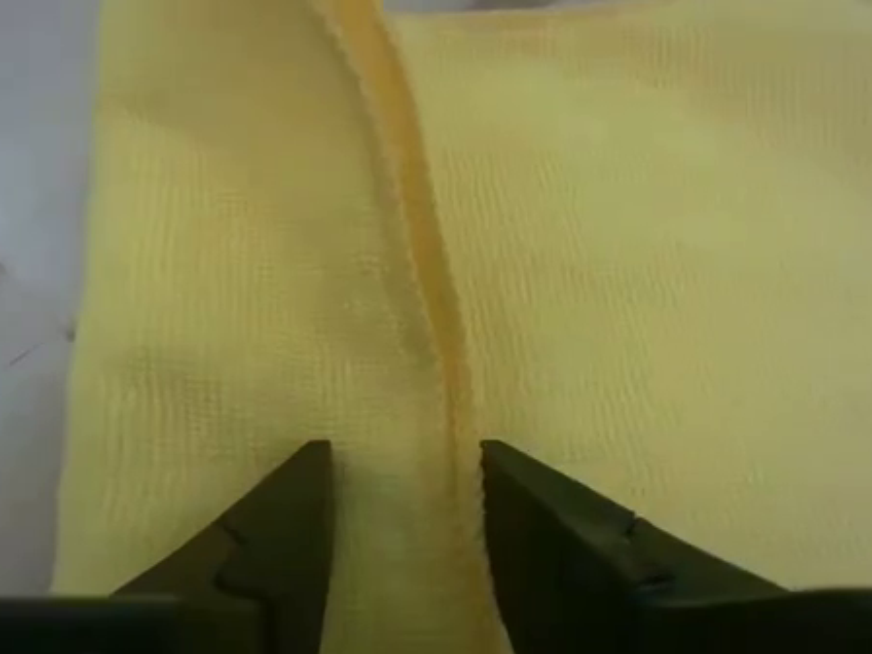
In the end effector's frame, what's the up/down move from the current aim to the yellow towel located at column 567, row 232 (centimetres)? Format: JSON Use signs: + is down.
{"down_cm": -3.2}
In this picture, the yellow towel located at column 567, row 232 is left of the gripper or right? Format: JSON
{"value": "right"}
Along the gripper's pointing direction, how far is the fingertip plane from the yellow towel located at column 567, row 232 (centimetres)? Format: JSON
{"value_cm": 4.0}
